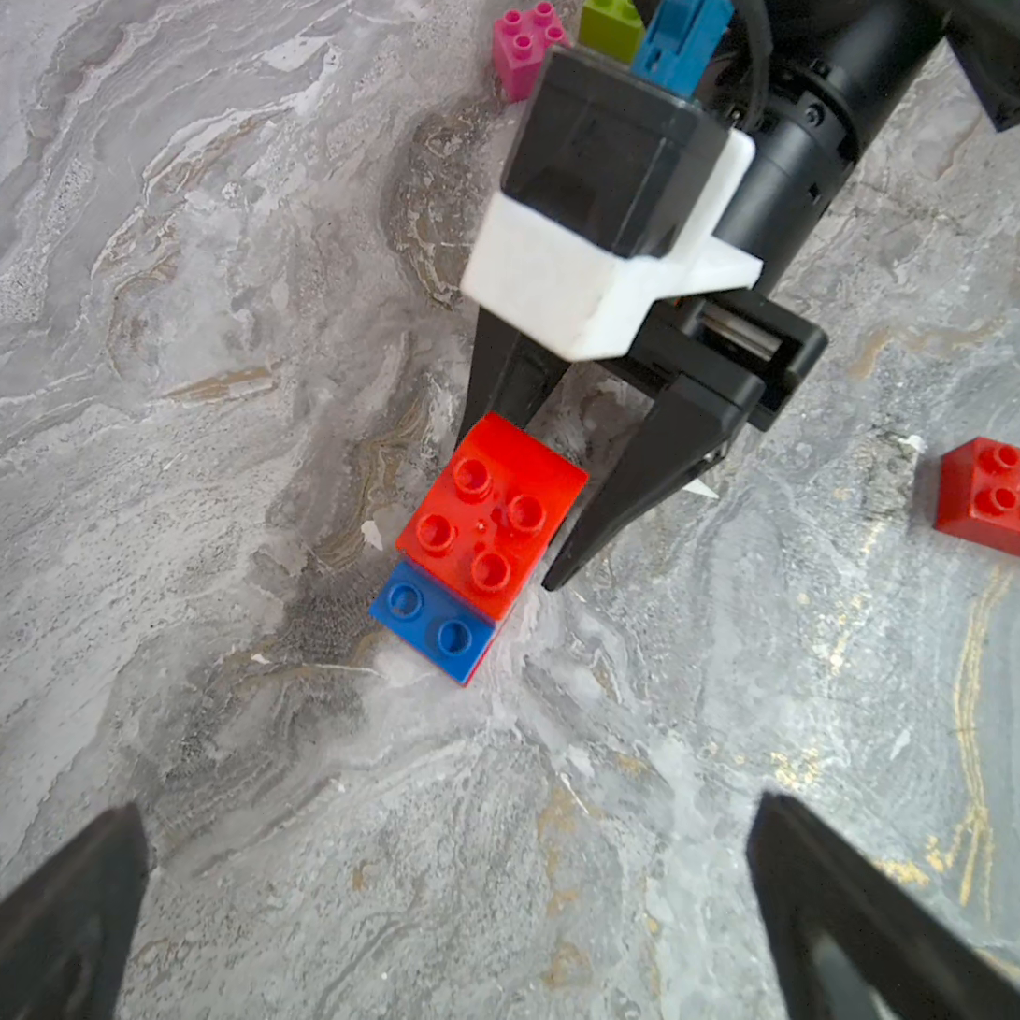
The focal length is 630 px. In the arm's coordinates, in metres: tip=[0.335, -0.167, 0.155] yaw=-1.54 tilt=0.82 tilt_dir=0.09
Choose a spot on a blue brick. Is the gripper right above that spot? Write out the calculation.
Blue brick: at (418, 609)
Going straight down, the gripper lands at: (477, 765)
Gap right in the picture ≈ -0.014 m
Gap up in the picture ≈ 0.041 m
Picture right, in the arm's axes = (cos(yaw), sin(yaw)) = (cos(-1.54), sin(-1.54)) = (0.031, -1.000)
Picture up, in the arm's axes = (-sin(yaw), cos(yaw)) = (1.000, 0.031)
Move = gap right · picture right + gap up · picture up = -0.014 · (0.031, -1.000) + 0.041 · (1.000, 0.031) = (0.041, 0.015) m
New position = tip + move = (0.335, -0.167) + (0.041, 0.015) = (0.376, -0.152) m
Length of the move = √(0.041² + 0.015²) = 0.044 m
Lined up (within 0.02 m)? 0.044 ≥ 0.02, so no
